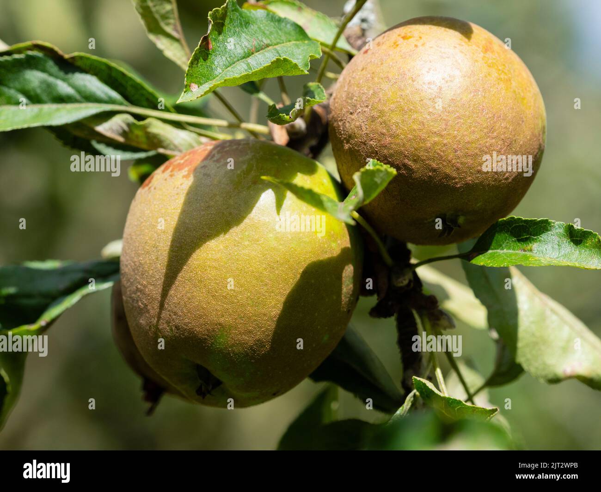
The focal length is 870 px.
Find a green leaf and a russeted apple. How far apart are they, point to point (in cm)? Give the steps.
Green leaf: pixel (438, 434), depth ~ 19.8 cm
Russeted apple: pixel (236, 272), depth ~ 23.9 cm
Gap in the image plane ~ 6.1 cm
Depth gap = 23.9 - 19.8 = 4.1 cm
Straight-line distance = sqrt(gap in the image plane**2 + depth gap**2) = sqrt(6.1**2 + 4.1**2) = 7.3 cm
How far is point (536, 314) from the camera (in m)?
0.315
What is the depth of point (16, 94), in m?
0.278
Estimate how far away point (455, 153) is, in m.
0.238
